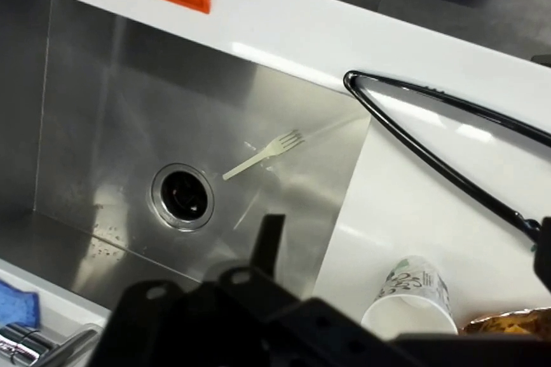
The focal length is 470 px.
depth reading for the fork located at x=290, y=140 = 70cm
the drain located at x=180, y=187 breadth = 12cm
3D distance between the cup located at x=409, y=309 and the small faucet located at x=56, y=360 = 48cm
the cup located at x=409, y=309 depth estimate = 42cm
